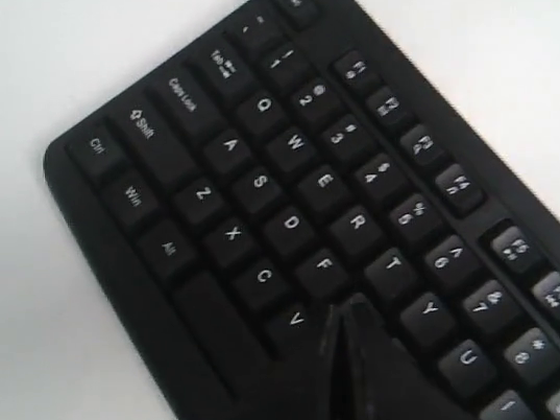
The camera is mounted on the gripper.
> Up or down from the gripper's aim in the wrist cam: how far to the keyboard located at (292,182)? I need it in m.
0.023m up
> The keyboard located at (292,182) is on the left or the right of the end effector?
Left
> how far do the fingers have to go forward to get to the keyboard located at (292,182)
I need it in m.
0.078m
